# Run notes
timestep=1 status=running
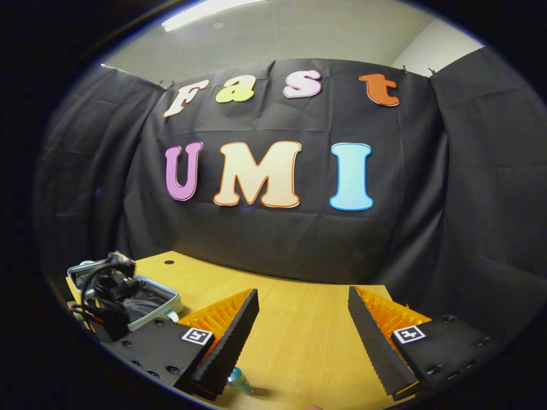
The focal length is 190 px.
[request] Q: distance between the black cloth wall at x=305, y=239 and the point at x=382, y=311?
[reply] approx. 61.4 cm
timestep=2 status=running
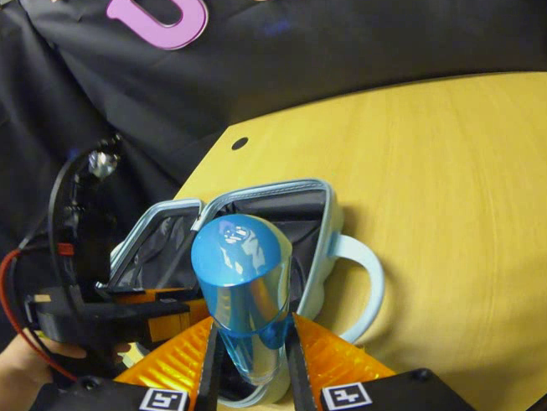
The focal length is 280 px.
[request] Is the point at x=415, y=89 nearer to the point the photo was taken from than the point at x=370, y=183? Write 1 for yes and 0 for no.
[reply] 0
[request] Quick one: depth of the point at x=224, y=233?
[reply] approx. 9.2 cm
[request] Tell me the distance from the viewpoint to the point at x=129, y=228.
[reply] approx. 106.3 cm
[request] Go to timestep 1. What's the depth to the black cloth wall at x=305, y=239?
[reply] approx. 69.5 cm
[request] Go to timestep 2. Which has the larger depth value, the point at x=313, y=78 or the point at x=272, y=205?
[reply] the point at x=313, y=78
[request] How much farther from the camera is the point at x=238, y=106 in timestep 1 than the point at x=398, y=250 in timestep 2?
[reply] 46.9 cm
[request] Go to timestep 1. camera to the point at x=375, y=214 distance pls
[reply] approx. 62.5 cm
